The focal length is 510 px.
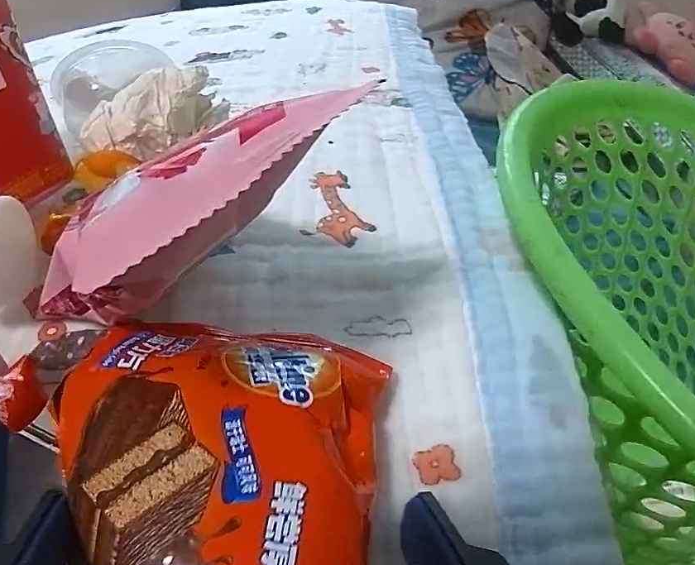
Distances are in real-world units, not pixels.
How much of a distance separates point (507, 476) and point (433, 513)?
3.9cm

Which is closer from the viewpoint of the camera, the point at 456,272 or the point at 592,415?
the point at 592,415

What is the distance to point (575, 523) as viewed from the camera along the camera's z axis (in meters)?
0.116

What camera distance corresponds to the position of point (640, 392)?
0.123 m

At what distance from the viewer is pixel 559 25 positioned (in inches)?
41.25

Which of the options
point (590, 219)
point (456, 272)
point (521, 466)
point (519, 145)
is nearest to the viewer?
point (521, 466)

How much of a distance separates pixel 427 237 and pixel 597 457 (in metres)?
0.103

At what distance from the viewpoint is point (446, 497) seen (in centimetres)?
12.3

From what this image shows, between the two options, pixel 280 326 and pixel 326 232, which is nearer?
pixel 280 326

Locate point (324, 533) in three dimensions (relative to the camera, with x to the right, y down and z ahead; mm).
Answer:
(-3, 48, 90)

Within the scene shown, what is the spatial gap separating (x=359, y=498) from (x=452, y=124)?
0.225m

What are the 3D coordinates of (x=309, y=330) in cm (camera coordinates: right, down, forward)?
(-1.2, 1.5, 16.1)

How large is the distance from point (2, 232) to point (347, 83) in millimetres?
235

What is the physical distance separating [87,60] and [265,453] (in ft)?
0.724

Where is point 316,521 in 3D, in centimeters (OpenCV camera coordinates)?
(-0.5, 4.6, 9.2)

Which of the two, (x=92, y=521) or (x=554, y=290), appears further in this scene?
(x=554, y=290)

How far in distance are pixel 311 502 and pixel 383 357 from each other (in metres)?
0.067

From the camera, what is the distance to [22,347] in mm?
150

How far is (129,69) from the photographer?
219 mm

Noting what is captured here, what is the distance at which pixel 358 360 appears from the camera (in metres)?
0.138

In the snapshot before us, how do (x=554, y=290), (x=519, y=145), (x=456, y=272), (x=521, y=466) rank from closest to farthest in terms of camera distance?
1. (x=521, y=466)
2. (x=554, y=290)
3. (x=456, y=272)
4. (x=519, y=145)

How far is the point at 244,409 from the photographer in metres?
0.107

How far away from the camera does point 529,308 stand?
170 mm
